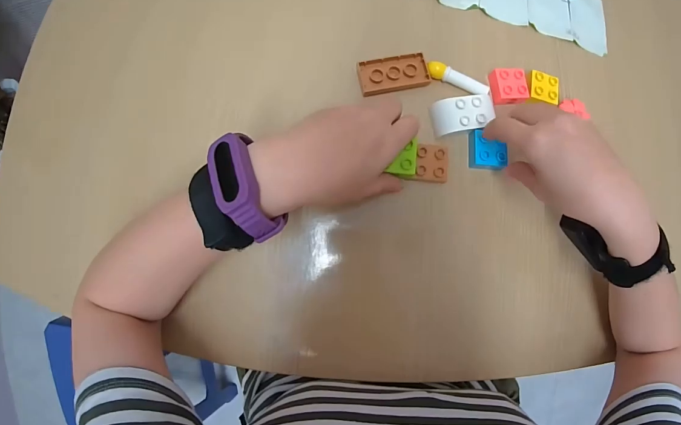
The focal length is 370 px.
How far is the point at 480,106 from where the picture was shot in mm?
305

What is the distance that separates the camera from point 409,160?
0.29 m

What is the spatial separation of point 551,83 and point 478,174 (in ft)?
0.40

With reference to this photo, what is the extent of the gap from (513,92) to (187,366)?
1.27m

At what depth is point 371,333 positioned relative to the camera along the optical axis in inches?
12.41

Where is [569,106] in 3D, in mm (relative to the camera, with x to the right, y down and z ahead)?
(224, -103, 307)

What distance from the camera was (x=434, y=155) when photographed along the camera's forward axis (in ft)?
1.02

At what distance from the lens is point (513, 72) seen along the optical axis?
0.31 meters

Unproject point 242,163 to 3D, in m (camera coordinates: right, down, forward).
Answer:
(-0.058, -0.028, 0.213)

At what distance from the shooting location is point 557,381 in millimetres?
991

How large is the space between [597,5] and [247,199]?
470 millimetres

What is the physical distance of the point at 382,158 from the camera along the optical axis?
0.831 feet

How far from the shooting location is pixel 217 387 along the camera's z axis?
2.870 feet

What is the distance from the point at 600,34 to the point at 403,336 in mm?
416

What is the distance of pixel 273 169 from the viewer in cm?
22.8

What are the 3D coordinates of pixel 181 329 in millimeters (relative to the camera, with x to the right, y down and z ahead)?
(-149, 108, 309)

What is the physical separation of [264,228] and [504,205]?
222 mm
